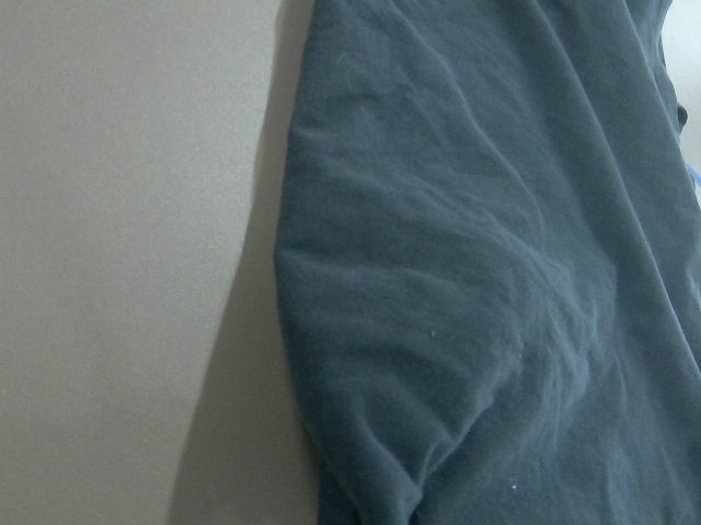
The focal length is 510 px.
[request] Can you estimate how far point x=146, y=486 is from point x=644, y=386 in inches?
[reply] About 10.4 inches.
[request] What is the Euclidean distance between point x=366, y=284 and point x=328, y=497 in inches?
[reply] Around 2.8 inches, point to point.
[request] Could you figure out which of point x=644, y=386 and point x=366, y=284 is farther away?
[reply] I'd go with point x=644, y=386.
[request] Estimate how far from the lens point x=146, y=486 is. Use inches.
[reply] The camera is 5.5 inches from point x=146, y=486.
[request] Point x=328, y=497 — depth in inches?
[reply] I'd say 6.7 inches.
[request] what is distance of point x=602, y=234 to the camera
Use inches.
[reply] 11.2 inches, roughly.
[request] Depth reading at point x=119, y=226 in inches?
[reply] Looks like 5.9 inches.
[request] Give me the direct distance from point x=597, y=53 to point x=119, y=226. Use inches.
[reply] Close to 11.5 inches.
